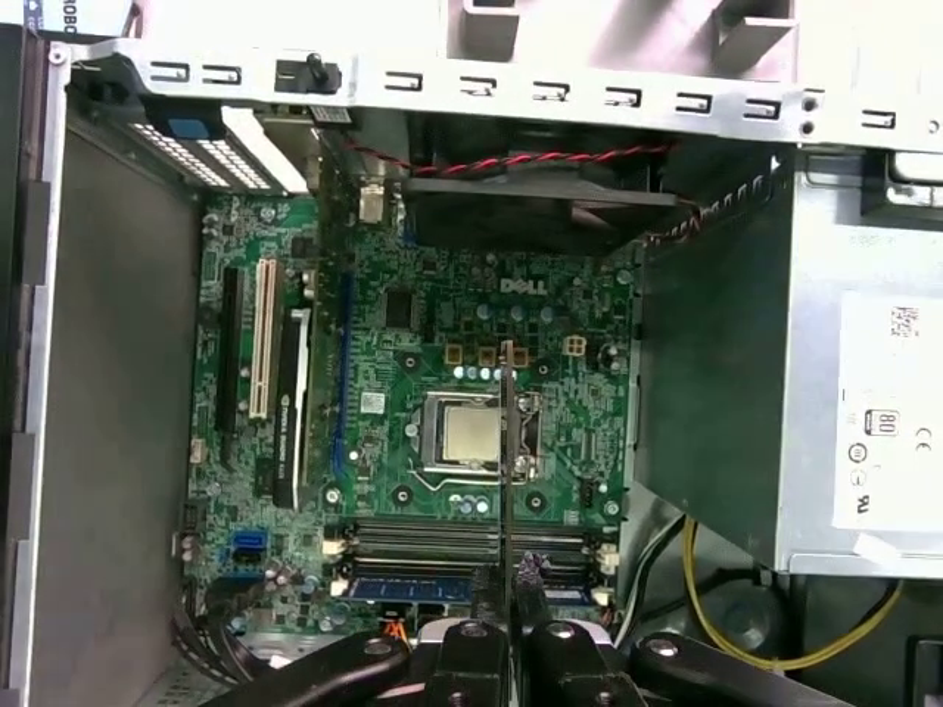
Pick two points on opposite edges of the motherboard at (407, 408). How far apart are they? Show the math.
Actual size ≈ 24.3 cm
Edge pixels: (195, 394), (628, 423)
Size in the image = √((628 − 195)² + (423 − 394)²) = 434 px
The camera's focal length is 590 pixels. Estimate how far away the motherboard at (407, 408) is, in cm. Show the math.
Distance from the camera = focal length × actual size ÷ size in the image = 590 × 24.3 ÷ 434 = 33.0 cm
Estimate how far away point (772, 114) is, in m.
0.178
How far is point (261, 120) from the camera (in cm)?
21.4
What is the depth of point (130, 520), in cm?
26.6
